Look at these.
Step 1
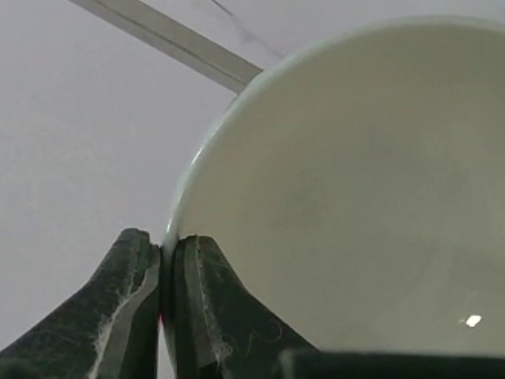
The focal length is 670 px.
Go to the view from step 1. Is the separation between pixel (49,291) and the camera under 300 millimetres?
Nope
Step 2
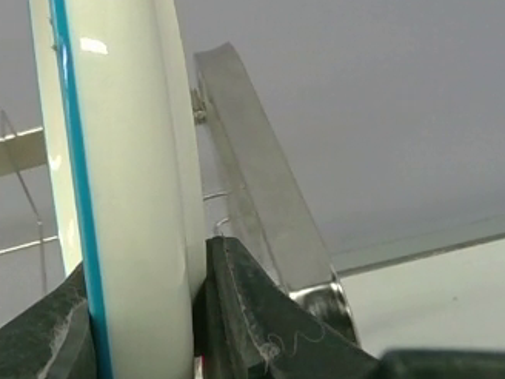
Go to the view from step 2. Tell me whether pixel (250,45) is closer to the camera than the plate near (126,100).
Nope
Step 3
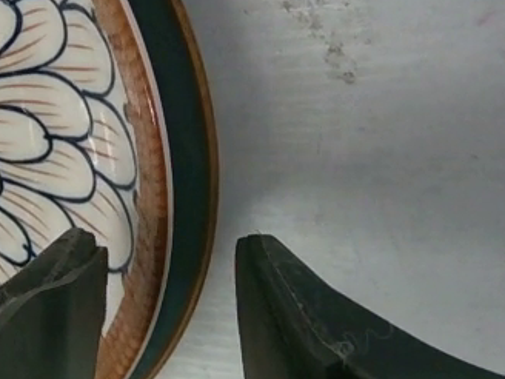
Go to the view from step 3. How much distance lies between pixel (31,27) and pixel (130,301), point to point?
That's roughly 72 millimetres.
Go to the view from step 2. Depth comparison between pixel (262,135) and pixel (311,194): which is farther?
Pixel (311,194) is more distant.
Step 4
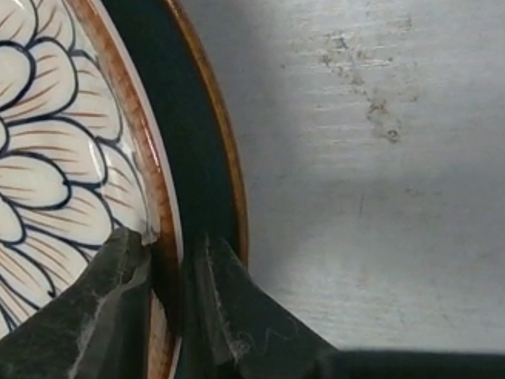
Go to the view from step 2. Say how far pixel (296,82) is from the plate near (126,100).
482 millimetres or so.
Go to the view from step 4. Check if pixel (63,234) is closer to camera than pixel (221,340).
Nope
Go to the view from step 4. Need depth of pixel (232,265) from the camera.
Close to 118 millimetres.
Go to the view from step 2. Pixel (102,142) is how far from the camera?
The camera is 88 millimetres from pixel (102,142).
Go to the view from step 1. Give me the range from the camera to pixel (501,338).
Depth: 174 millimetres.
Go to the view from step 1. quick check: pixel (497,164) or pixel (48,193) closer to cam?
Pretty sure it's pixel (497,164).
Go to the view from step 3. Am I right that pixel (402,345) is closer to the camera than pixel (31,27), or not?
Yep
